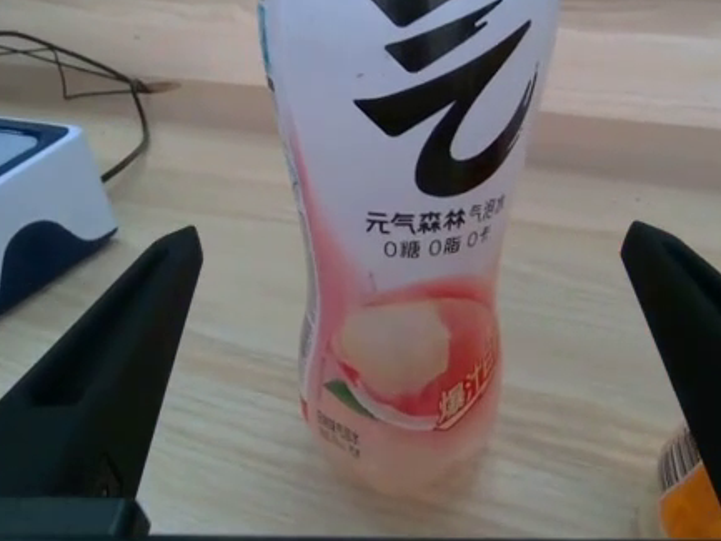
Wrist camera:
the depth at the spot at pixel (245,173)? Answer: About 16.5 inches.
Which one is more in the foreground, the spot at pixel (222,340) or the spot at pixel (596,505)? Answer: It looks like the spot at pixel (596,505) is nearer.
Would you say the spot at pixel (345,373) is behind the spot at pixel (325,124), depth-wise, from the camera's view? (Y/N) Answer: Y
Tell me the distance from the viewpoint to the pink bottle seen at (412,298). Answer: About 5.3 inches from the camera.
Could you tell me how far apart the spot at pixel (245,173) and the pink bottle seen at (412,298) really are? Answer: About 12.3 inches, straight-line.
How far away does the spot at pixel (52,180) sit from the point where this was shot? Answer: 11.3 inches.
